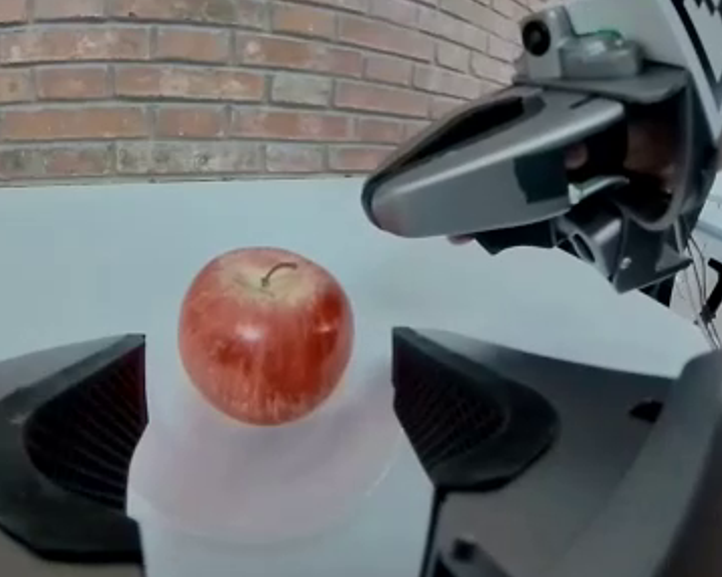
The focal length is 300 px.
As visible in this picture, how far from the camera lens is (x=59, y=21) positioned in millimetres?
164

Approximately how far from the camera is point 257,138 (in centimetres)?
42.6

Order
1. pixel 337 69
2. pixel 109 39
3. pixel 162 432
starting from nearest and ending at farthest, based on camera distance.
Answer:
pixel 162 432, pixel 109 39, pixel 337 69

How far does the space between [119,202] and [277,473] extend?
1.200ft

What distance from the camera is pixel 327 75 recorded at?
429mm

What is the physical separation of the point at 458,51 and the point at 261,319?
733mm

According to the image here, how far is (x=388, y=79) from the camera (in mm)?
495

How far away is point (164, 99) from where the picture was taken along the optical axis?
1.027ft

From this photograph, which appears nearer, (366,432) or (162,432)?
(162,432)

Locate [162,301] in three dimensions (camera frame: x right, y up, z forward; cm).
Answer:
(-14.8, -1.8, 20.5)

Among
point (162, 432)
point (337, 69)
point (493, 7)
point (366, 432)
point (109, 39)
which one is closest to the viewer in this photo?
point (162, 432)

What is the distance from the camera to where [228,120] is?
0.383m

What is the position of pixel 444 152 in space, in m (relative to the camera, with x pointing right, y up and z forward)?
(0.033, 0.049, 0.108)

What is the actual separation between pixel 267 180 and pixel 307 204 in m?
0.119

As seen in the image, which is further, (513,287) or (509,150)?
(513,287)

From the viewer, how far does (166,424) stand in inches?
5.58

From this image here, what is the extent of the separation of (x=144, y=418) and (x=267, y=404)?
41 millimetres

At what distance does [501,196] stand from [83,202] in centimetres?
44.3

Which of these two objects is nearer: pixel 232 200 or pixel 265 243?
pixel 265 243

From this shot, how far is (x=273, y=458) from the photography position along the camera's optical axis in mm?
151

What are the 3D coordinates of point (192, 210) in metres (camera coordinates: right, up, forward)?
(-0.208, 0.090, 0.332)

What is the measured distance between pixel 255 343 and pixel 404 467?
11.7 centimetres

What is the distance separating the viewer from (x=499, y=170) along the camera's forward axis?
95 millimetres
